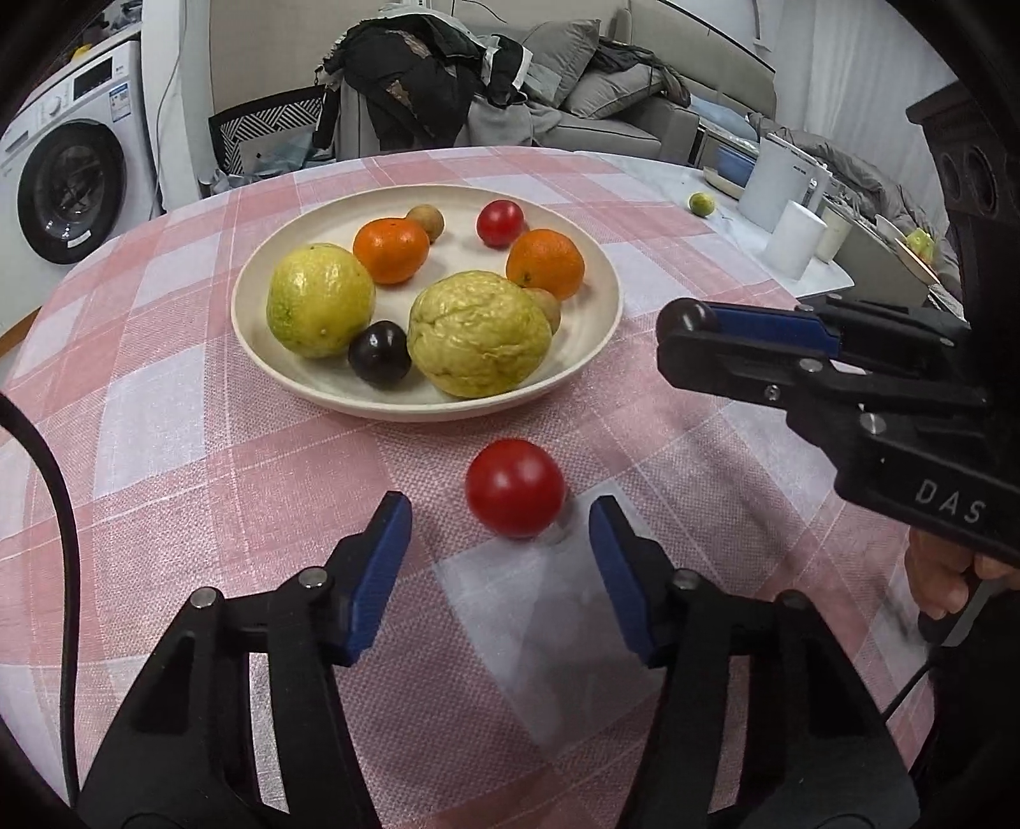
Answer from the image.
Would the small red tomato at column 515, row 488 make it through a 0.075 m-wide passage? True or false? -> True.
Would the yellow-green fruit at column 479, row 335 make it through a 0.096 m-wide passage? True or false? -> True.
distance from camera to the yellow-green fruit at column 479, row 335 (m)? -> 0.126 m.
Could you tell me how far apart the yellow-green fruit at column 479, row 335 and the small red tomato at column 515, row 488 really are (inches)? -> 2.0 in.
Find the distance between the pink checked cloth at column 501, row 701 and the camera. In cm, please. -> 9.1 cm.
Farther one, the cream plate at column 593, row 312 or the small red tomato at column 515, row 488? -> The cream plate.
